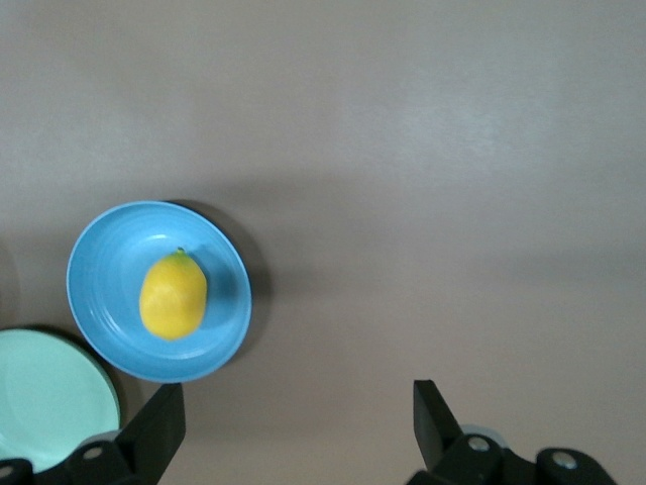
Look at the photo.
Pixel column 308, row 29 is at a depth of 364 mm.
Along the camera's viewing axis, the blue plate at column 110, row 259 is 413 mm out.
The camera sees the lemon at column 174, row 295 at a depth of 363 mm.
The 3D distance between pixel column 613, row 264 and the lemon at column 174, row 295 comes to 430 mm.
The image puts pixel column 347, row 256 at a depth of 406 mm.
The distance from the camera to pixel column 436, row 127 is 373 mm.
